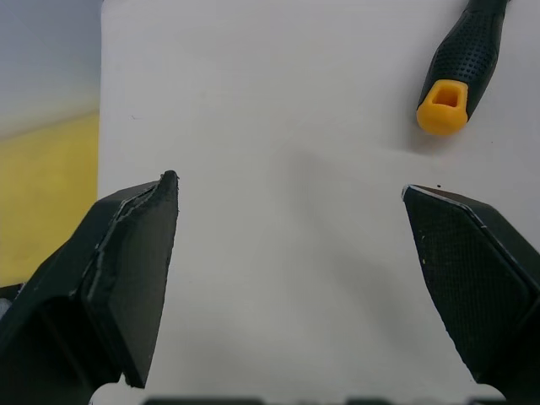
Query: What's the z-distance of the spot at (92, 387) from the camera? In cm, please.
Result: 6.3 cm
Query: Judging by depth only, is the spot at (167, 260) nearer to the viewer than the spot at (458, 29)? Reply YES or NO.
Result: YES
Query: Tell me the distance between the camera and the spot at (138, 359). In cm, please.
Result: 6.5 cm
